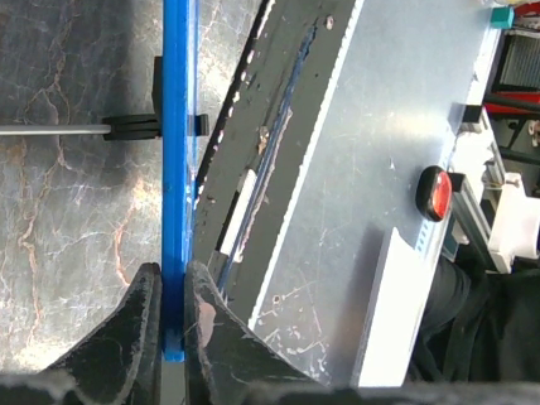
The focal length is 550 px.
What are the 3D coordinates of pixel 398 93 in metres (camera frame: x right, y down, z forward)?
(0.143, -0.124, 0.659)

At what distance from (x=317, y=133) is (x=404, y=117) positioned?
0.695ft

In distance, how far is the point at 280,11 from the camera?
437mm

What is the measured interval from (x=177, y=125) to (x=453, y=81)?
772mm

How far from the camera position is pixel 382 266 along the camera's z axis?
2.119 ft

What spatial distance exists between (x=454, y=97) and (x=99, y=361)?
2.715 feet

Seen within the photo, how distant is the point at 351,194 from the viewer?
0.592 metres

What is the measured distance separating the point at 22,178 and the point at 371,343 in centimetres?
47.1

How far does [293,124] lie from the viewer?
472mm

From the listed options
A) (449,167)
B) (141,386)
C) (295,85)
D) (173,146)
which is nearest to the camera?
(141,386)

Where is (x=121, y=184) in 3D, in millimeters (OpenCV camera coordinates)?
(-90, -11, 321)

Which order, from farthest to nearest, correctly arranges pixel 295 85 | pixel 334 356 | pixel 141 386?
pixel 334 356, pixel 295 85, pixel 141 386

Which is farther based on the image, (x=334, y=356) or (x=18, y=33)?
(x=334, y=356)

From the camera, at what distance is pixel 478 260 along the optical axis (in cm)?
109.3

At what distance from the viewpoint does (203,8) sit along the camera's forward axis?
1.183ft

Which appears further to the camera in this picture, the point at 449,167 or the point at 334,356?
the point at 449,167

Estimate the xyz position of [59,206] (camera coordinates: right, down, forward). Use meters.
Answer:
(-0.114, 0.002, 0.284)

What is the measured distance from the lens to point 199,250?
39.5 cm

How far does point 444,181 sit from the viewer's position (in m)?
0.780

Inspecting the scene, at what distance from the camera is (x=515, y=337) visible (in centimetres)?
101.8

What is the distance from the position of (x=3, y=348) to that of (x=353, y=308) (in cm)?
44.1

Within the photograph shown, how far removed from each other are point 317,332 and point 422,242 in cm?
28.8

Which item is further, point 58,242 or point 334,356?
point 334,356
